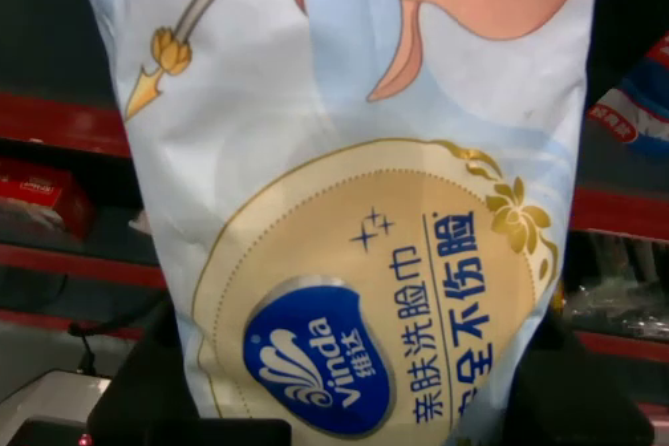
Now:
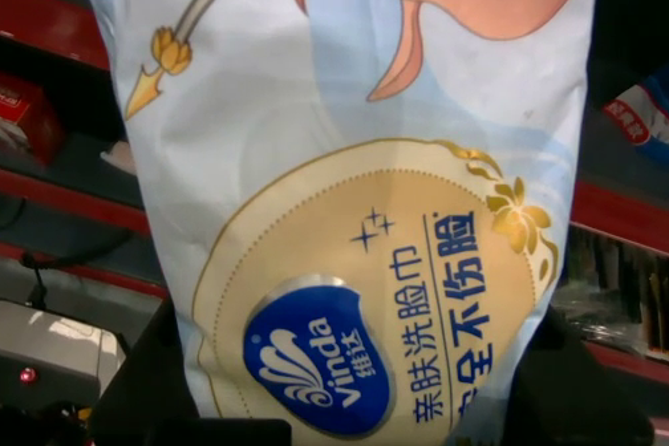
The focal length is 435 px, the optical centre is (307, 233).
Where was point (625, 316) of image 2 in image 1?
out of view
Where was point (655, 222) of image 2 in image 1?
[661, 214]
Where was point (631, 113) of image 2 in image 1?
[615, 114]
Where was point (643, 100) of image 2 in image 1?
[623, 101]
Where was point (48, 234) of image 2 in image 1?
[91, 302]
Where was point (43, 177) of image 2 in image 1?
[80, 251]
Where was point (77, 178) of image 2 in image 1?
[111, 248]
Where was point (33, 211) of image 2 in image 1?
[75, 283]
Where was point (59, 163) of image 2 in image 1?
[93, 237]
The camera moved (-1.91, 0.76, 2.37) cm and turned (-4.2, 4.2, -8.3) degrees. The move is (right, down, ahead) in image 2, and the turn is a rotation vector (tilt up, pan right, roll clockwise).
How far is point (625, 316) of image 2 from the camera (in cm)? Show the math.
Match in image 1: out of view, so can't triangulate
Depth by eye ≈ 76.5 cm
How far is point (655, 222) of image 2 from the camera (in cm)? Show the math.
Match in image 1: (661, 214)
Lens distortion: small
Without the rotation = (661, 214) rotated by (4.2, -4.2, 8.3) degrees = (613, 230)
Shift in x = 613 − 655 = -42 px
Pixels from centre = 613 − 307 = 306 px
Depth = (focal length × move right − pixels from centre × move ahead) / shift = (435 × (-1.91) − 306 × 2.37) / (-42) = (-830.85 − 725.22) / (-42) = -1556.07 / (-42) = 37.0 cm
